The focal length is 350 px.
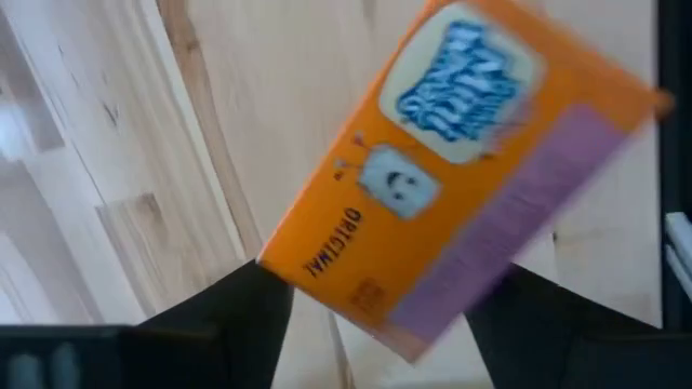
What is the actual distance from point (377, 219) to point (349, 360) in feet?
0.627

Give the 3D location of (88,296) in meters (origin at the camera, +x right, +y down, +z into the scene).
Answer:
(-0.180, 0.069, 0.240)

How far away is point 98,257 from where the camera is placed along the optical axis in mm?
230

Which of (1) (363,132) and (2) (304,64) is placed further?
(2) (304,64)

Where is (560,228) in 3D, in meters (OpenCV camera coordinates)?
(0.114, 0.017, 0.187)

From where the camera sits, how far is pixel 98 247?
22.7 cm

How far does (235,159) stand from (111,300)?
0.142 metres

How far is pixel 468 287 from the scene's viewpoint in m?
0.070

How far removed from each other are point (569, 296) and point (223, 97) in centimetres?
17.9

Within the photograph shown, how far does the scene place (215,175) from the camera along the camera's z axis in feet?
0.665

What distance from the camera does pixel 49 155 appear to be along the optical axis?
8.34 inches

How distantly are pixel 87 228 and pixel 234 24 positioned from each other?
16.2 cm

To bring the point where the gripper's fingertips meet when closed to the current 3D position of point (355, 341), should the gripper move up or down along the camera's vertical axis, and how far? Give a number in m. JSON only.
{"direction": "down", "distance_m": 0.074}

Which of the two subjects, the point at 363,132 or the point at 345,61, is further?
the point at 345,61

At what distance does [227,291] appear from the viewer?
7.0 cm

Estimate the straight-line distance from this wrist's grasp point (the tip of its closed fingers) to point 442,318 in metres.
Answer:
0.039

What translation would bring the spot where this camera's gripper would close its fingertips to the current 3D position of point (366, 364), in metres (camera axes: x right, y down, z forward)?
(0.001, 0.090, 0.119)

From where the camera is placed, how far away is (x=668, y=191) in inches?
6.91

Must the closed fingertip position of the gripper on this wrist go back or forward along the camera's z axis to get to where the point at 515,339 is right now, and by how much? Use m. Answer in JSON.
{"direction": "back", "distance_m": 0.034}

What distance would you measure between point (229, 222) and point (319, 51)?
111 millimetres

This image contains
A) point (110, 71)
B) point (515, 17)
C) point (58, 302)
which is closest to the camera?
point (515, 17)

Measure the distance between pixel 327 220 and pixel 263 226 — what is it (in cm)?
14.7

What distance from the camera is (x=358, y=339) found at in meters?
0.224

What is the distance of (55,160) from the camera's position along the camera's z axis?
0.698ft

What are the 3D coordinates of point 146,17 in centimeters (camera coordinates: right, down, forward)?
(-10.6, -9.4, 18.2)

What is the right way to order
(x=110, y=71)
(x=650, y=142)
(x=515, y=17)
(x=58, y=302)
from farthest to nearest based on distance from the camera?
(x=58, y=302) → (x=110, y=71) → (x=650, y=142) → (x=515, y=17)
